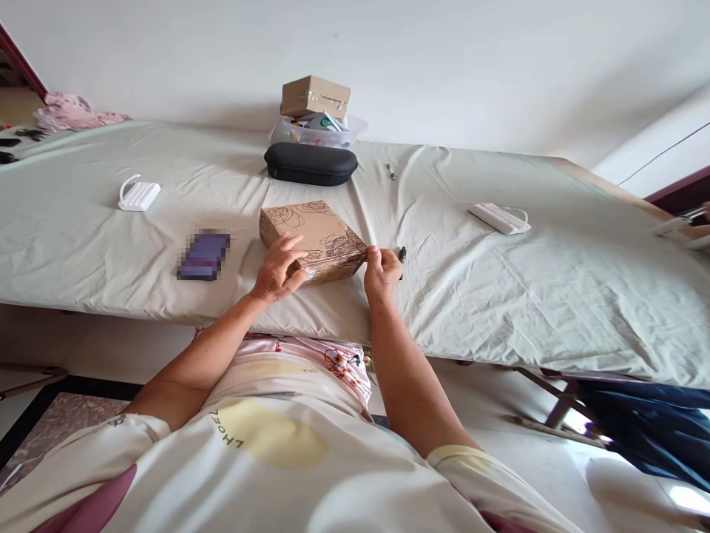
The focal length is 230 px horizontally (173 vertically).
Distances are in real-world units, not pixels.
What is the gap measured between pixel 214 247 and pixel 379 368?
45.1 cm

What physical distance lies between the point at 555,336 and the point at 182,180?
103.0 cm

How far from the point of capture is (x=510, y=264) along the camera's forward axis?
70.5 cm

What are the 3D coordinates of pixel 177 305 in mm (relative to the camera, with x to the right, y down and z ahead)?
(-312, 96, 346)

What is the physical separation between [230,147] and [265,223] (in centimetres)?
74.6

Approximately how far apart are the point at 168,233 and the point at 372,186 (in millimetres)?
651

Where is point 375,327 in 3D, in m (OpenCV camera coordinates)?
(0.030, 0.136, 0.425)

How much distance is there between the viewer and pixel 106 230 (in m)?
0.400

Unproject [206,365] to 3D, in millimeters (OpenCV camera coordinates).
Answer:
(-198, 181, 273)

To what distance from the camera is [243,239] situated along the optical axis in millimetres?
500

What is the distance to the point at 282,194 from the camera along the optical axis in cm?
69.1

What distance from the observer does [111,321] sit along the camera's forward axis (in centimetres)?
63.1

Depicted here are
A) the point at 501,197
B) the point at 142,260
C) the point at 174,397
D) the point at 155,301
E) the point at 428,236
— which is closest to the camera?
the point at 174,397

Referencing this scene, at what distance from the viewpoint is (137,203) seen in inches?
17.75

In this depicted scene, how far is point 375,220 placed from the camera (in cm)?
69.2

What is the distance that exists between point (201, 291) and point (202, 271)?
0.057 m

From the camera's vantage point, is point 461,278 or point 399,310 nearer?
point 399,310

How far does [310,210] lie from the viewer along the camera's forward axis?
17.80 inches

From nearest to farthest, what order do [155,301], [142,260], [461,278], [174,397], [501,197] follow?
1. [174,397]
2. [155,301]
3. [142,260]
4. [461,278]
5. [501,197]

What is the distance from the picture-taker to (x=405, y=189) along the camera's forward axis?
0.861 m

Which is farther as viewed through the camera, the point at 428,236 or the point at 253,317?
the point at 428,236

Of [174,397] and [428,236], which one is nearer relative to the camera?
[174,397]

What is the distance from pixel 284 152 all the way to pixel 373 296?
0.610 meters
